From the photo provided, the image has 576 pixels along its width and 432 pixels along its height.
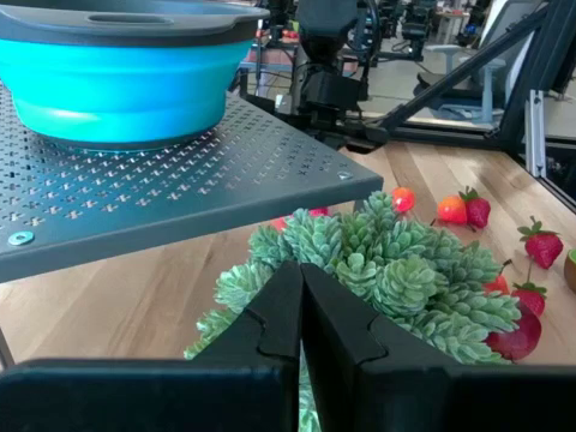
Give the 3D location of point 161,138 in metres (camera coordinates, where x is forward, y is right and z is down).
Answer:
(0.240, -0.080, -0.049)

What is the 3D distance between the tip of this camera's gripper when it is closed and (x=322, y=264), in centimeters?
6.5

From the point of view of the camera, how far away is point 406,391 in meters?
0.05

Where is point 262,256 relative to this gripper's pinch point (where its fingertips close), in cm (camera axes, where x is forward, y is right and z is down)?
(9.3, -1.7, 0.1)

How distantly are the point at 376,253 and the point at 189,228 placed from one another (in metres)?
0.09

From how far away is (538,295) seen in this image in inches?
14.05

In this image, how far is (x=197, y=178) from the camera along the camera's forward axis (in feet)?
0.73

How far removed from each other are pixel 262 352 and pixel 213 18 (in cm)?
18.5

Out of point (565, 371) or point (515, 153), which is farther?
point (515, 153)

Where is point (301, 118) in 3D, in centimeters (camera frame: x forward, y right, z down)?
(46.5, 1.5, -11.6)

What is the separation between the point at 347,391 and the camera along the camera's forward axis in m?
0.07

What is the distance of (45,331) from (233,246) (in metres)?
0.19

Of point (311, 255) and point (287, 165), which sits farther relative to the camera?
point (287, 165)

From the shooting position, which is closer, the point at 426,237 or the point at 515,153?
the point at 426,237

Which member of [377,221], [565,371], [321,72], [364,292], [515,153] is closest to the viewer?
[565,371]

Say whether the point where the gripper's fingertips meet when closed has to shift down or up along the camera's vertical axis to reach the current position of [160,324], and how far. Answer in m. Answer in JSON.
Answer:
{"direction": "down", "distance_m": 0.067}

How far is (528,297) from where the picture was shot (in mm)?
357

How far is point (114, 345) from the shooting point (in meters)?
0.28

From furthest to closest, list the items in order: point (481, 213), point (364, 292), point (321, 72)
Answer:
point (481, 213) > point (321, 72) > point (364, 292)

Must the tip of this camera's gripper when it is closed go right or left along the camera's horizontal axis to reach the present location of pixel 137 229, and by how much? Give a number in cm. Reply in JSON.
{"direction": "left", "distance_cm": 7.2}

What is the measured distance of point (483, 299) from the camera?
168 millimetres

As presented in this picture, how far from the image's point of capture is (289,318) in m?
0.07

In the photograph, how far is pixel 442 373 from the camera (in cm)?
3.9

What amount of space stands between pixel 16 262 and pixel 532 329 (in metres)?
0.33

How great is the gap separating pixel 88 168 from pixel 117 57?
0.07m

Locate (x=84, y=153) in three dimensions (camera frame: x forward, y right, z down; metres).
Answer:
(0.240, -0.130, -0.040)

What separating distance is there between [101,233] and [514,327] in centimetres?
18.1
